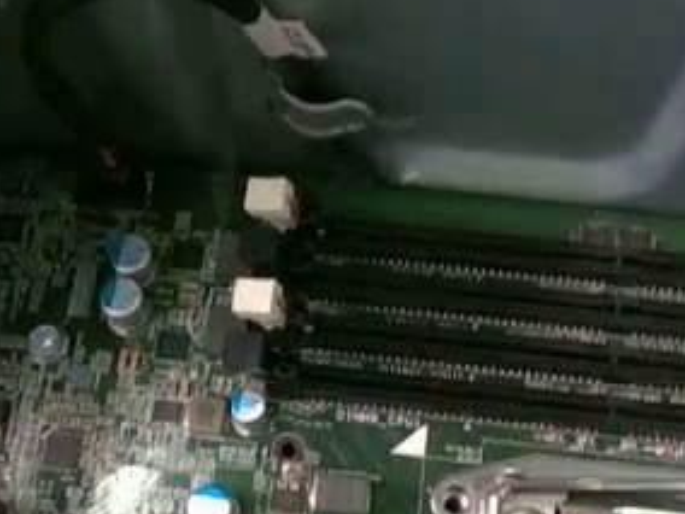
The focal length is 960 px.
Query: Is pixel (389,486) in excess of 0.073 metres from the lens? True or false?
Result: True.
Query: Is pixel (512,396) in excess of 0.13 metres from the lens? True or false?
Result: True.
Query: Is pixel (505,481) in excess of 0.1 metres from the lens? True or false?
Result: True.
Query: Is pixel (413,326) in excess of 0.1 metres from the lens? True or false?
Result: True.
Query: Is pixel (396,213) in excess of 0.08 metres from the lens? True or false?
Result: True.
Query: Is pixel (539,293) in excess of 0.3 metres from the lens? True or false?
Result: False.
